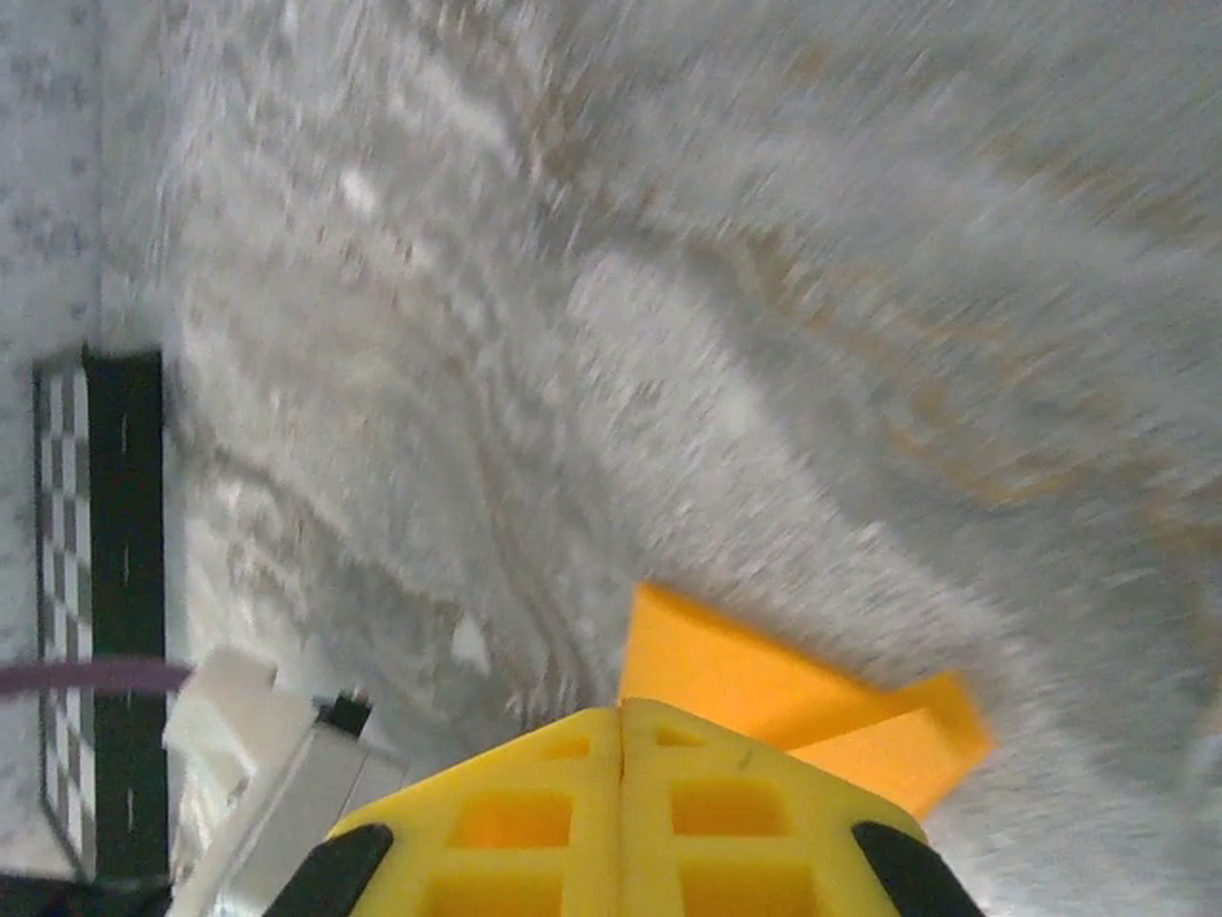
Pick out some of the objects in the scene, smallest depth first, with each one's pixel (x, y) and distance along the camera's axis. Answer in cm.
orange plastic object: [913, 746]; 13.9 cm
white plastic device: [289, 776]; 14.7 cm
black framed checkerboard: [98, 419]; 45.7 cm

